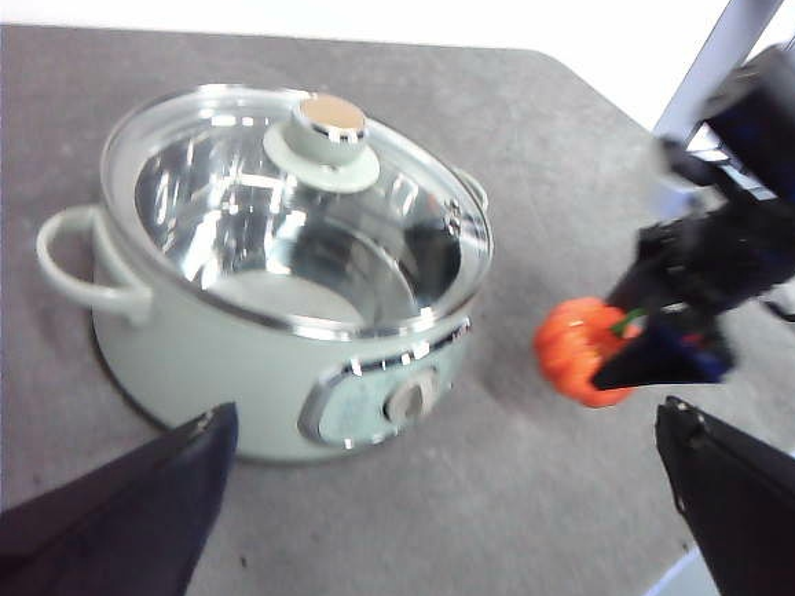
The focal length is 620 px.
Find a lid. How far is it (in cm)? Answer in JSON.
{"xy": [402, 245], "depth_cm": 48.9}
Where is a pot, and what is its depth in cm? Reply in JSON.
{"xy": [292, 258], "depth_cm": 51.2}
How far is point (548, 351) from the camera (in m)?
0.475
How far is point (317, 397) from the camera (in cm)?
34.2
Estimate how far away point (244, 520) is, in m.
0.376
